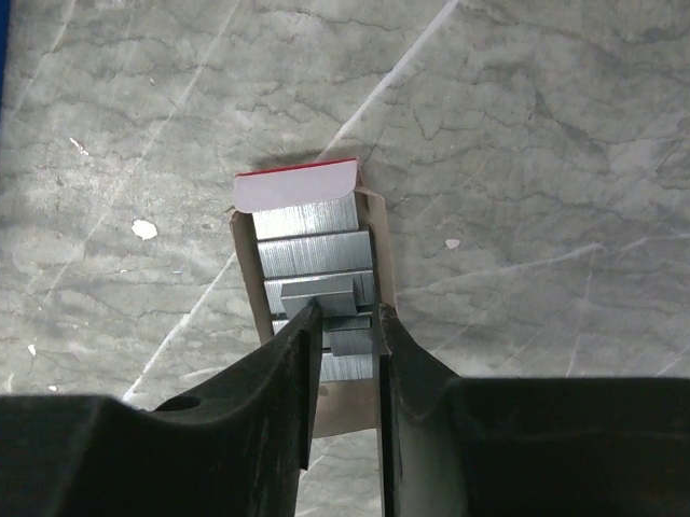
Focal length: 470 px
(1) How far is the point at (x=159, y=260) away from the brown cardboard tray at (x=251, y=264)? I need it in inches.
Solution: Roughly 1.3 in.
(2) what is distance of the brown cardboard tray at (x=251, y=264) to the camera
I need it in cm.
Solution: It's 14.7 cm away.
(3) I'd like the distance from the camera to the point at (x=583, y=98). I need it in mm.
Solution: It's about 128 mm away.
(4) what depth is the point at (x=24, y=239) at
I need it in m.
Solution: Roughly 0.155 m from the viewpoint.
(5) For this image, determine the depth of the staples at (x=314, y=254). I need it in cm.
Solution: I'd estimate 14.4 cm.
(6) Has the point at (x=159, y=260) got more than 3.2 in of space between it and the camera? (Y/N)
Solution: Y.
